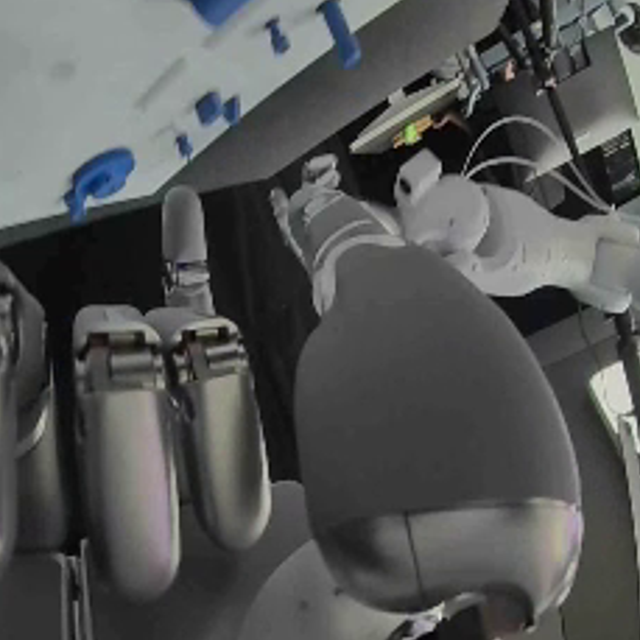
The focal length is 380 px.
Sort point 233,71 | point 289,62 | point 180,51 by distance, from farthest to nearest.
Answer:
1. point 289,62
2. point 233,71
3. point 180,51

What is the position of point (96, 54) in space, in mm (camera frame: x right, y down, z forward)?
(-122, -116, 159)

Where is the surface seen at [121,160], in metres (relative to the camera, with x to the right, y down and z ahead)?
(-0.170, -0.109, 0.279)

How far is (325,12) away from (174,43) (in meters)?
0.111

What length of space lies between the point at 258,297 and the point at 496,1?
2.880 ft

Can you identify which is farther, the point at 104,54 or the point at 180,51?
the point at 180,51

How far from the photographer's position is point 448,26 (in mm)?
470

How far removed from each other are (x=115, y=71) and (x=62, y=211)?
0.193 m

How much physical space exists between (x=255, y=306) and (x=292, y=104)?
2.272 ft

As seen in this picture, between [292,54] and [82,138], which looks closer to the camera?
[82,138]

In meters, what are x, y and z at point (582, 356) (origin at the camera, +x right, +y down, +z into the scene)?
(1.717, 0.224, 2.147)

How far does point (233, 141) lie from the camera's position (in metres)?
0.456

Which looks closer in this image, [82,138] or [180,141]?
[82,138]

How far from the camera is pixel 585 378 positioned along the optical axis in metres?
2.000

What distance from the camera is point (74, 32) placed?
0.134 m

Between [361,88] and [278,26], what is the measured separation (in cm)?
36.7

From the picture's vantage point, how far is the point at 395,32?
397 millimetres

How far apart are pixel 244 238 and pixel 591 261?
911 millimetres

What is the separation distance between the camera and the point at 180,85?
245 millimetres

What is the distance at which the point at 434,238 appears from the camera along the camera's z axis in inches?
17.25

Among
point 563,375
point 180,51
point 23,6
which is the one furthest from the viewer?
point 563,375

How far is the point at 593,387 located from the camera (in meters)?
1.883

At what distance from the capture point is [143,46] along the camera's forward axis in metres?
0.180
